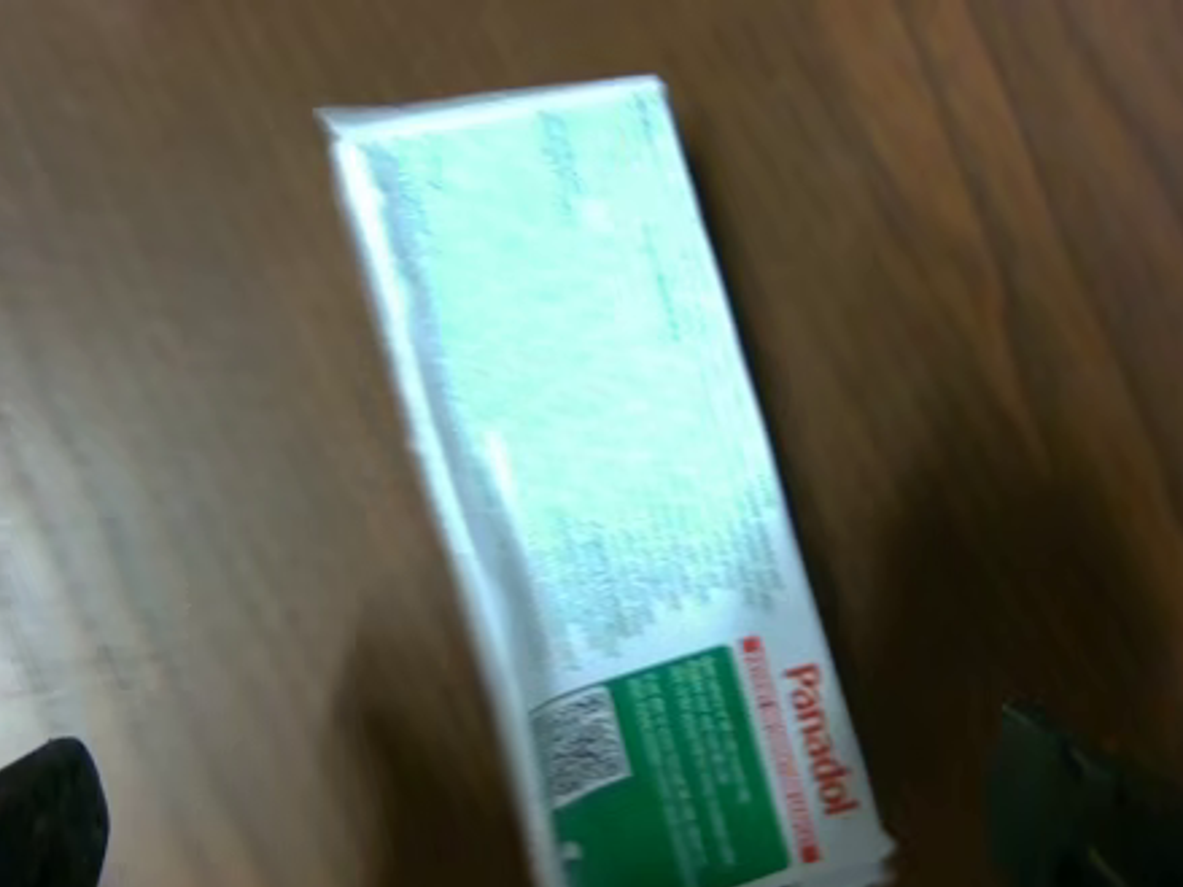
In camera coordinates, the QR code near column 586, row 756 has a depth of 119 mm.
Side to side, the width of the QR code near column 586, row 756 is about 11 mm.
